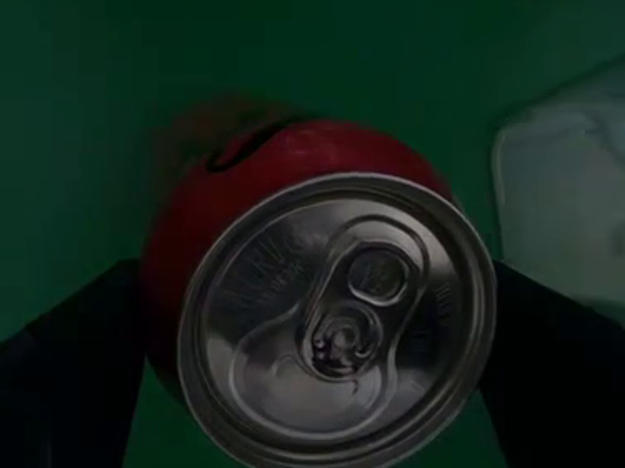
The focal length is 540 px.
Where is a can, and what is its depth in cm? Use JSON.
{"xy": [317, 270], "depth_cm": 8.0}
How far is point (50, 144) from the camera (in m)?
0.203
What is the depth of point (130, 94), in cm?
20.9
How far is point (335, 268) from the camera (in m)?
0.080
